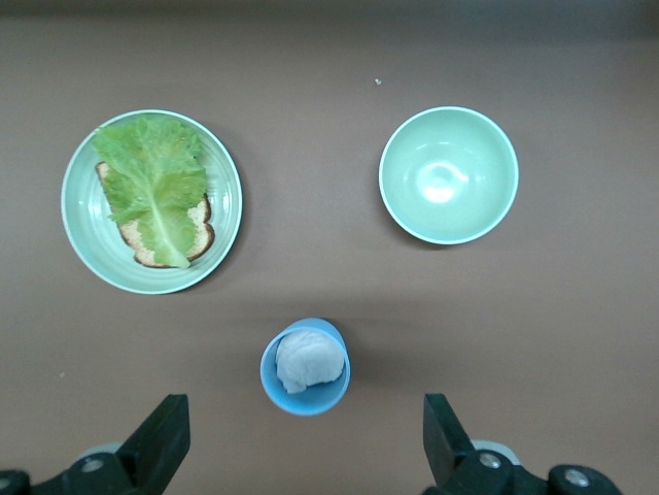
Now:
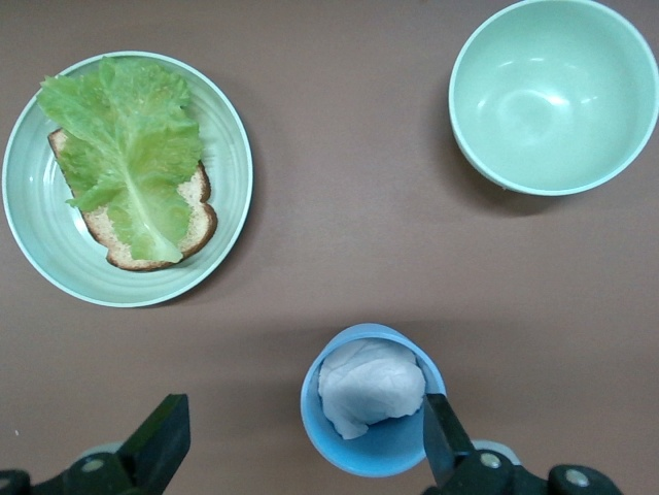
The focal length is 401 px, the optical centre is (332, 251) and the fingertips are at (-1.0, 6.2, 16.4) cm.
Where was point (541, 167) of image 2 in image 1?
[442, 220]
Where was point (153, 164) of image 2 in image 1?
[171, 193]
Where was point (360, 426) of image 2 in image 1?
[301, 386]
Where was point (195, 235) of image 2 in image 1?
[198, 246]
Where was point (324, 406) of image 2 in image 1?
[277, 371]
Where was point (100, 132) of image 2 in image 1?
[135, 169]
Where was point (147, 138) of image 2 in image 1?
[168, 177]
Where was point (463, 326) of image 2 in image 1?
[384, 323]
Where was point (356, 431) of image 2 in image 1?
[297, 389]
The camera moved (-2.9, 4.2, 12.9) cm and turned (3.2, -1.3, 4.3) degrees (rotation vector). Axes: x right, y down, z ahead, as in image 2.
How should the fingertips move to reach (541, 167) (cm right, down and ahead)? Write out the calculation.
Same point in image 1: (442, 220)
Lens distortion: small
With the camera's turn undone = (442, 220) rotated by (-3.2, 1.3, -4.3) degrees = (450, 234)
Shift in x = 450 - 541 = -91 px
Pixels from centre = 450 - 332 = 118 px
Depth = (focal length * move right - pixels from centre * move ahead) / shift = (401 * (-2.9) - 118 * 12.9) / (-91) = (-1162.9 - 1522.2) / (-91) = -2685.1 / (-91) = 29.5 cm
Right of the camera: about 15.5 cm
Down from the camera: about -6.3 cm
From the fingertips = (right, down, depth) - fingertips = (15.5, -6.3, 29.5) - (-1.0, 6.2, 16.4) = (16.5, -12.5, 13.1) cm
If I closed now, would that point be between the fingertips? no
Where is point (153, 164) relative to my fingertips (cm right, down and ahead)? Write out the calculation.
Same point in image 1: (171, 193)
Lens distortion: small
With the camera's turn undone = (171, 193) rotated by (-3.2, 1.3, -4.3) degrees = (179, 228)
Shift in y = 228 - 164 = 64 px
Pixels from centre = 228 - 251 = -23 px
Depth = (focal length * move down - pixels from centre * move ahead) / shift = (401 * 4.2 - (-23) * 12.9) / 64 = (1684.2 - (-296.7)) / 64 = 1980.9 / 64 = 31.0 cm
Right of the camera = (x - centre x) * depth / focal length = (153 - 332) * 31.0 / 401 = -13.8 cm
Down from the camera = (y - centre y) * depth / focal length = (164 - 251) * 31.0 / 401 = -6.7 cm
From the fingertips = (right, down, depth) - fingertips = (-13.8, -6.7, 31.0) - (-1.0, 6.2, 16.4) = (-12.8, -12.9, 14.6) cm
If I closed now, would that point be between the fingertips? no
